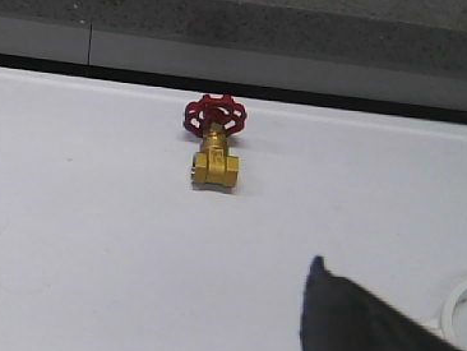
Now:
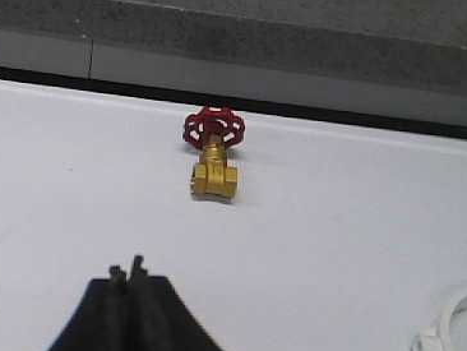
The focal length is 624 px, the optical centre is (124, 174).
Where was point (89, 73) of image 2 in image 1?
[88, 59]
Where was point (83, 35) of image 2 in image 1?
[81, 20]
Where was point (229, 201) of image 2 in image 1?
[230, 190]
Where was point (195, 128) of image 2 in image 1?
[196, 116]
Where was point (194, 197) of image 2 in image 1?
[194, 186]
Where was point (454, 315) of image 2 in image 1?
[457, 306]
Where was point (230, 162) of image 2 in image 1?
[231, 151]
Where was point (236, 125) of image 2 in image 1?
[237, 113]
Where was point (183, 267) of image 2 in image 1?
[182, 259]
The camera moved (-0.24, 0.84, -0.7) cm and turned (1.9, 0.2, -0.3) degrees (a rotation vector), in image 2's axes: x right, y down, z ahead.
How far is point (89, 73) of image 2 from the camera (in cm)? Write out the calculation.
Same point in image 1: (88, 59)
Lens distortion: small
Corrected for the turn = (88, 59) rotated by (-1.9, -0.2, 0.3) degrees = (87, 80)
Shift in y = 80 - 73 = 7 px, too small to triangulate
Depth by eye ≈ 59.1 cm
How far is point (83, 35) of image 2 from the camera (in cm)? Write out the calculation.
Same point in image 1: (81, 20)
Lens distortion: small
Corrected for the turn = (81, 20) rotated by (-1.9, -0.2, 0.3) degrees = (80, 42)
Shift in y = 42 - 35 = 7 px, too small to triangulate
Depth by eye ≈ 56.0 cm
